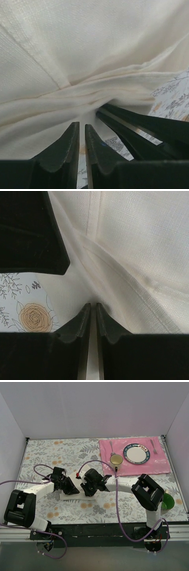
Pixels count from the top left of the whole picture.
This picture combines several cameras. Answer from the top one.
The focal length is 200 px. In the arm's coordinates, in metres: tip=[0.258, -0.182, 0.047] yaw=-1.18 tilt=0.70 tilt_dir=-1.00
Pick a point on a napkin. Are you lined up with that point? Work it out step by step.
Napkin: pixel (27, 47)
Where the gripper would land if lowered straight down: (67, 113)
Offset right in the picture ≈ -0.018 m
Offset up in the picture ≈ 0.061 m
Picture right, in the arm's axes = (cos(yaw), sin(yaw)) = (cos(-1.18), sin(-1.18)) = (0.381, -0.925)
Picture up, in the arm's axes = (-sin(yaw), cos(yaw)) = (0.925, 0.381)
Move = offset right × picture right + offset up × picture up = -0.018 × (0.381, -0.925) + 0.061 × (0.925, 0.381) = (0.050, 0.040) m
New position = tip + move = (0.258, -0.182) + (0.050, 0.040) = (0.308, -0.142) m
Length of the move = √(0.050² + 0.040²) = 0.064 m
Lined up (within 0.02 m)? 0.064 ≥ 0.02, so no
